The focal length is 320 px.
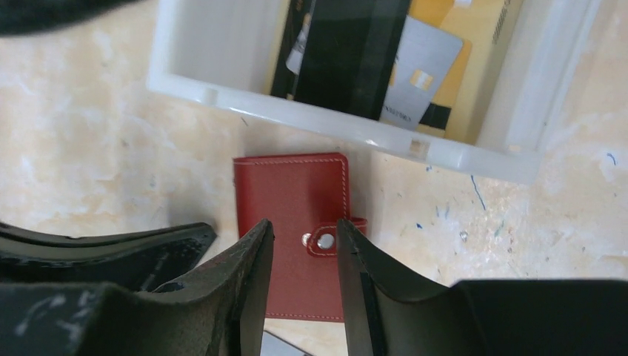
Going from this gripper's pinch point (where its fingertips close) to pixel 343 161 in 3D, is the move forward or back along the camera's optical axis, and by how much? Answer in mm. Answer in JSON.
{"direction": "forward", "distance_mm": 39}

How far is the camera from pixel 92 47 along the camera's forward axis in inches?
9.80

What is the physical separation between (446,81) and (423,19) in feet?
0.121

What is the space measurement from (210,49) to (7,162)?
0.853 feet

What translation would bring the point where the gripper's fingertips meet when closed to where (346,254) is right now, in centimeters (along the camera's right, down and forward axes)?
(1.5, 0.5, -4.1)

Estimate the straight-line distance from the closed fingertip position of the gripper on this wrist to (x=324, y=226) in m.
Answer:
0.045

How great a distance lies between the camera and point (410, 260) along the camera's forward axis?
20.0 cm

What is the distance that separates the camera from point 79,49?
253 mm

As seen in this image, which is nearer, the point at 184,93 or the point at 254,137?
the point at 184,93

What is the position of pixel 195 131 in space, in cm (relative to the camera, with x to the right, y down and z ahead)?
(-8.6, -3.5, 23.1)

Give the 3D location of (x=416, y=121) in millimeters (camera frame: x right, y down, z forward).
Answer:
(57, -33, 180)

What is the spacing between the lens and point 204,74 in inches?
6.55

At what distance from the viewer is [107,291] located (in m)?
0.034

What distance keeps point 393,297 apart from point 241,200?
15.9 centimetres

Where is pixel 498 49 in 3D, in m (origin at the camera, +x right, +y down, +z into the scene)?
(0.098, -0.070, 0.169)

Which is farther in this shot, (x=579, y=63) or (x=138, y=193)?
(x=138, y=193)

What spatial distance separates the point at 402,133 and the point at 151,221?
0.704ft

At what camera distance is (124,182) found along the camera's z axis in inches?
10.00

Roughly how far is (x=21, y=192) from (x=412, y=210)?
0.339 metres

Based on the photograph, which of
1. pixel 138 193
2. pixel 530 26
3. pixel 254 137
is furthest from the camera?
pixel 138 193

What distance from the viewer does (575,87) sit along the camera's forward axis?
0.167 metres

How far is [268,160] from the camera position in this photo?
0.194m

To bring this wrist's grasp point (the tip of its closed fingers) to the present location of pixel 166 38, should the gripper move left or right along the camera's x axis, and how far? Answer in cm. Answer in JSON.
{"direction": "left", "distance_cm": 6.1}

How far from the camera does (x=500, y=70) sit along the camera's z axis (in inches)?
6.69

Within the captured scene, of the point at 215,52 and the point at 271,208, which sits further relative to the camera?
the point at 271,208

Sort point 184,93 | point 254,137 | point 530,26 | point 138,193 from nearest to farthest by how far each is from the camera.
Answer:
point 184,93 → point 530,26 → point 254,137 → point 138,193
